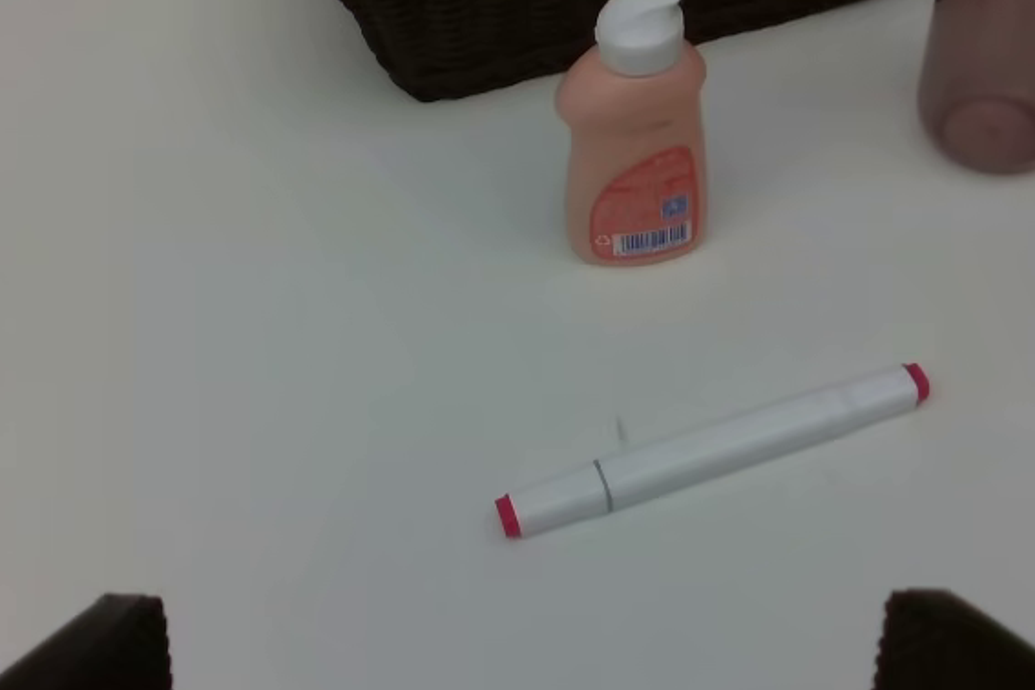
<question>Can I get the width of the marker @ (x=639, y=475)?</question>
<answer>0.6 in</answer>
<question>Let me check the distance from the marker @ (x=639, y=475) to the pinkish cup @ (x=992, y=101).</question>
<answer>7.8 in</answer>
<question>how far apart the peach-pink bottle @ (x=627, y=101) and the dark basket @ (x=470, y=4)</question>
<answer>4.6 in</answer>
